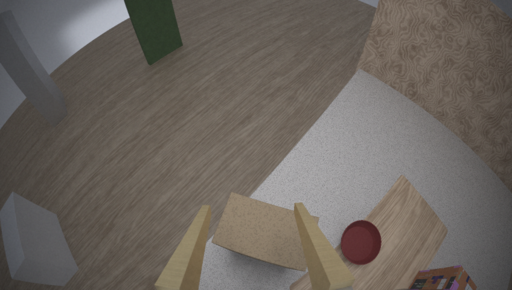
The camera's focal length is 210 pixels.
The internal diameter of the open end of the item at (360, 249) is 9 cm.
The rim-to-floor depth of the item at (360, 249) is 2 cm.
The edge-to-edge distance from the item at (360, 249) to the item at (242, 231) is 9 cm.
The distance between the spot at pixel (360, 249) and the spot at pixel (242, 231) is 29 cm.
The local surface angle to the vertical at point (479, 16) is 0 degrees.
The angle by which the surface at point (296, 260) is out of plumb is 90 degrees.
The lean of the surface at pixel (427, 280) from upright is 0 degrees.
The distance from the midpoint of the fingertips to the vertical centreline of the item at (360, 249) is 21 cm.
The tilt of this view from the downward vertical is 32 degrees.
